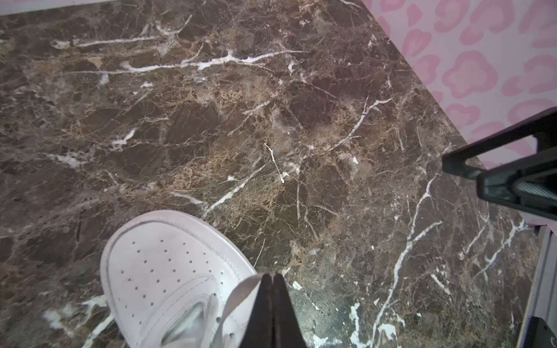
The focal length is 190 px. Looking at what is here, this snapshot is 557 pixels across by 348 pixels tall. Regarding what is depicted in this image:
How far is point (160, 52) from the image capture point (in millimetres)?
251

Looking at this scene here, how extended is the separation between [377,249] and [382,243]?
0.043 feet

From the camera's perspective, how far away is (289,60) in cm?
32.0

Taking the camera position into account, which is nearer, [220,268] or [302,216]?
[220,268]

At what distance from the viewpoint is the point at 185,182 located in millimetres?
215

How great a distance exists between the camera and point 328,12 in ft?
1.293

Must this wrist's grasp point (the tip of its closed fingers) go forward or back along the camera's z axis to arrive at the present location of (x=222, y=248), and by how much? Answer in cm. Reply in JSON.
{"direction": "forward", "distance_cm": 7.8}

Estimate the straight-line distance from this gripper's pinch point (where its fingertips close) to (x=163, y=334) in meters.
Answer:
0.081

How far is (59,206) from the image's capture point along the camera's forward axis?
17.6 cm

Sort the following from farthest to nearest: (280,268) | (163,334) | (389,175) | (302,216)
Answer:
1. (389,175)
2. (302,216)
3. (280,268)
4. (163,334)

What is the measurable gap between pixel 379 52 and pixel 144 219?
19.61 inches

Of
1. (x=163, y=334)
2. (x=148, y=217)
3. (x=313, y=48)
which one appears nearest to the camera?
(x=163, y=334)

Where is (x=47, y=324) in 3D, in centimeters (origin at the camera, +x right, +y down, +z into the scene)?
(-17.5, 11.1, 15.2)

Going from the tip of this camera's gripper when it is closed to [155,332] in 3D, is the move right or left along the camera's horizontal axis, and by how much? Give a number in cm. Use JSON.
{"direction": "left", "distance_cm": 7.0}

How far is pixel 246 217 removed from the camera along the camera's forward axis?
225 millimetres

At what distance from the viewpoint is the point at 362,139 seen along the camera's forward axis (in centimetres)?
32.1

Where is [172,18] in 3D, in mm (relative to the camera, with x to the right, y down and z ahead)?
(-137, -202, 272)

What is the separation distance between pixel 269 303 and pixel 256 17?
384 millimetres

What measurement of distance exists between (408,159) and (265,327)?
379mm

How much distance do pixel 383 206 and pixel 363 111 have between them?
0.515ft

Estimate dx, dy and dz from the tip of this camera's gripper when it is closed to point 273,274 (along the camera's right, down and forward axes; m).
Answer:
(0.004, 0.054, 0.122)

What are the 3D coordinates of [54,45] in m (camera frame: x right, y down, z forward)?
(-0.238, -0.132, 0.214)

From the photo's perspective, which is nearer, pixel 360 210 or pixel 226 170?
pixel 226 170

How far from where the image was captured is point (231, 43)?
0.292 metres

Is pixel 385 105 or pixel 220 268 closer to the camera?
pixel 220 268

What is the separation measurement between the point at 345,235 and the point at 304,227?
0.061 meters

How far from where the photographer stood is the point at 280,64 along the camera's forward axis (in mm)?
310
